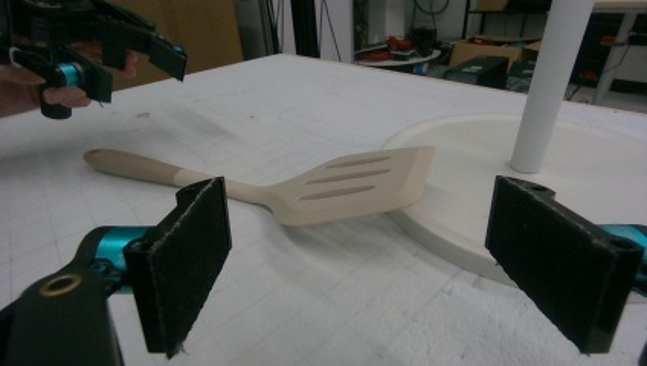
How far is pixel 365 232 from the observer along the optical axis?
0.202 m

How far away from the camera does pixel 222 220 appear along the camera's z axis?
0.093 m

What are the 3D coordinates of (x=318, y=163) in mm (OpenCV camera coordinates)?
(-4, -16, 280)

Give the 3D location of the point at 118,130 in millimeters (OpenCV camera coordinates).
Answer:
(-245, -62, 394)

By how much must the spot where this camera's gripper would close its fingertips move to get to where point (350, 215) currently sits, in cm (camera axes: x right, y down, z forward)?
(0.5, 1.0, 5.6)

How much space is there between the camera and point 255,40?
2.266 m

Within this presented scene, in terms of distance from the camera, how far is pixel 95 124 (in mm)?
420

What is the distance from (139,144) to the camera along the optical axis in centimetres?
35.2

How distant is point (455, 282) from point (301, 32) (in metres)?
1.456

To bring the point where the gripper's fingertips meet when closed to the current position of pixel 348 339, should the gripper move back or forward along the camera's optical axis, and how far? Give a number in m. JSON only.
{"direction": "forward", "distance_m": 0.032}

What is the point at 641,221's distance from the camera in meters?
0.173

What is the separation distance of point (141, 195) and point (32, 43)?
12.7 centimetres

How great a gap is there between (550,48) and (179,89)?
0.510m

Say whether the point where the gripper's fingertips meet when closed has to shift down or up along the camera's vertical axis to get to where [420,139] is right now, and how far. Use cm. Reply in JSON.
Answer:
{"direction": "up", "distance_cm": 4.3}

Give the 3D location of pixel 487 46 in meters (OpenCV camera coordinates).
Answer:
(1.158, -0.959, 2.321)

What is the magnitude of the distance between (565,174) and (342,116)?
21.8 cm

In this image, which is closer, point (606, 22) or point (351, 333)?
point (351, 333)

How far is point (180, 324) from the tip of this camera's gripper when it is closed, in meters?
0.063

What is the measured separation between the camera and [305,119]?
0.374m

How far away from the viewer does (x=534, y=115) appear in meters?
0.203

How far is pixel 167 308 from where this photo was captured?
0.210ft

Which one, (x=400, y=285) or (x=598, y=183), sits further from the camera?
(x=598, y=183)

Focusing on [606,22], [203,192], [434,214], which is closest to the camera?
[203,192]

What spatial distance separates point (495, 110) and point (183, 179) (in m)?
0.315

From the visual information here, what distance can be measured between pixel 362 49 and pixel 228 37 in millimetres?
1399

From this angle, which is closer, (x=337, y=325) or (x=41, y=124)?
(x=337, y=325)

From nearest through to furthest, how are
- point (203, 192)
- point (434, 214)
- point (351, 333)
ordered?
point (203, 192) < point (351, 333) < point (434, 214)
